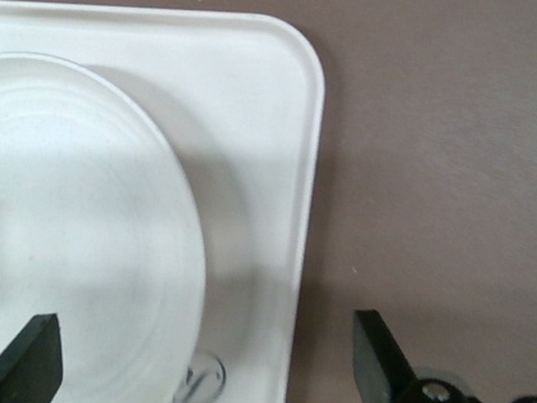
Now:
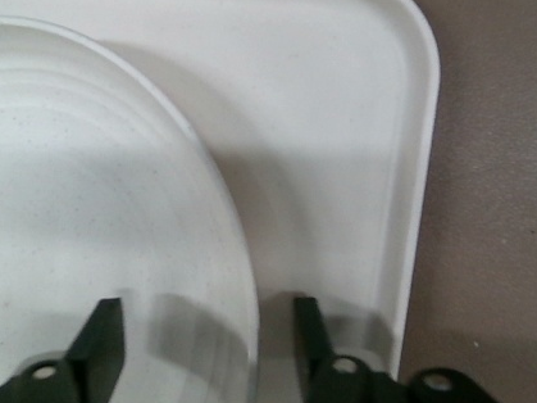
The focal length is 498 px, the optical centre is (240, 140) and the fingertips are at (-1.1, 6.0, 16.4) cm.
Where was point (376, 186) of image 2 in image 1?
[287, 168]
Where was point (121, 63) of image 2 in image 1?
[109, 83]
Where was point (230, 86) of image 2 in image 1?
[188, 98]
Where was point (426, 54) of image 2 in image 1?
[315, 78]
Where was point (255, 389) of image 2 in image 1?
[202, 329]
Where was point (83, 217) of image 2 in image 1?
[86, 193]
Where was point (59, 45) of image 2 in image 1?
[64, 71]
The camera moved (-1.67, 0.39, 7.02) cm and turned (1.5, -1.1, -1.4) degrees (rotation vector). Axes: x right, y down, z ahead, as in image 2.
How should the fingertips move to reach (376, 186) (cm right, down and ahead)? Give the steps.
Same point in image 1: (287, 168)
Lens distortion: small
Corrected for the turn = (287, 168) rotated by (-1.5, 1.1, 1.4) degrees = (296, 182)
Disparity in x = 296 - 376 = -80 px
Pixels from centre = 296 - 240 = 56 px
Depth = (focal length * move right - pixels from centre * move ahead) / disparity = (498 * (-1.67) - 56 * 7.02) / (-80) = (-831.66 - 393.12) / (-80) = -1224.78 / (-80) = 15.3 cm
Right of the camera = (x - centre x) * depth / focal length = (376 - 240) * 15.3 / 498 = 4.2 cm
Down from the camera = (y - centre y) * depth / focal length = (186 - 140) * 15.3 / 498 = 1.4 cm
From the fingertips = (right, down, depth) - fingertips = (4.2, 1.4, 15.3) - (-1.1, 6.0, 16.4) = (5.3, -4.6, -1.1) cm
Between the fingers? no
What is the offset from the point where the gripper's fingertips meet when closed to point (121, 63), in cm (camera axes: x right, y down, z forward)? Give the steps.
Same point in image 1: (109, 83)
Lens distortion: small
Corrected for the turn = (109, 83) rotated by (-1.5, 1.1, 1.4) degrees = (121, 93)
Disparity in y = 93 - 63 = 30 px
Pixels from centre = 93 - 140 = -47 px
Depth = (focal length * move down - pixels from centre * move ahead) / disparity = (498 * 0.39 - (-47) * 7.02) / 30 = (194.22 - (-329.94)) / 30 = 524.16 / 30 = 17.5 cm
Right of the camera = (x - centre x) * depth / focal length = (121 - 240) * 17.5 / 498 = -4.2 cm
Down from the camera = (y - centre y) * depth / focal length = (63 - 140) * 17.5 / 498 = -2.7 cm
From the fingertips = (right, down, depth) - fingertips = (-4.2, -2.7, 17.5) - (-1.1, 6.0, 16.4) = (-3.1, -8.7, 1.1) cm
Between the fingers? no
